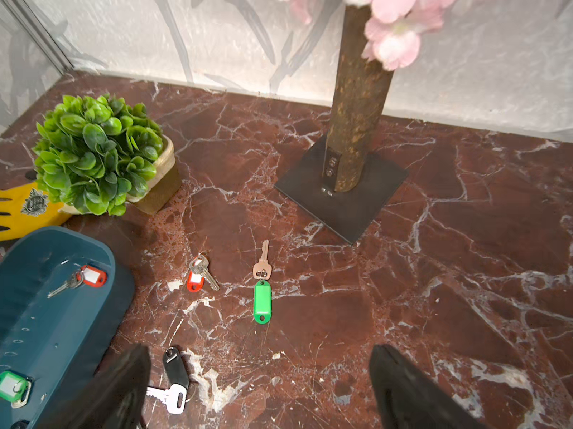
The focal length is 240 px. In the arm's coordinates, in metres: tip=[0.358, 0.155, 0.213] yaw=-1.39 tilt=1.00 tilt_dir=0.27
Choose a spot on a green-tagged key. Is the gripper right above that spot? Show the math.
Green-tagged key: pixel (263, 289)
Where the gripper would land: (286, 363)
Offset right in the picture: about -0.025 m
Offset up in the picture: about 0.077 m
Picture right, in the arm's axes = (cos(yaw), sin(yaw)) = (cos(-1.39), sin(-1.39)) = (0.180, -0.984)
Picture up, in the arm's axes = (-sin(yaw), cos(yaw)) = (0.984, 0.180)
Move = offset right * picture right + offset up * picture up = -0.025 * (0.180, -0.984) + 0.077 * (0.984, 0.180) = (0.071, 0.038) m
Target = tip + move = (0.358, 0.155) + (0.071, 0.038) = (0.429, 0.193) m
Distance to move = sqrt(0.071^2 + 0.038^2) = 0.081 m
Lined up (within 0.02 m)? 0.081 >= 0.02, so no
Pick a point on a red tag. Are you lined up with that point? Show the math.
Red tag: pixel (93, 276)
Where the gripper would land: (286, 363)
Offset right in the picture: about -0.265 m
Offset up in the picture: about 0.099 m
Picture right, in the arm's axes = (cos(yaw), sin(yaw)) = (cos(-1.39), sin(-1.39)) = (0.180, -0.984)
Picture up, in the arm's axes = (-sin(yaw), cos(yaw)) = (0.984, 0.180)
Move = offset right * picture right + offset up * picture up = -0.265 * (0.180, -0.984) + 0.099 * (0.984, 0.180) = (0.050, 0.279) m
Target = tip + move = (0.358, 0.155) + (0.050, 0.279) = (0.408, 0.434) m
Distance to move = sqrt(0.050^2 + 0.279^2) = 0.283 m
Lined up (within 0.02 m)? 0.283 >= 0.02, so no
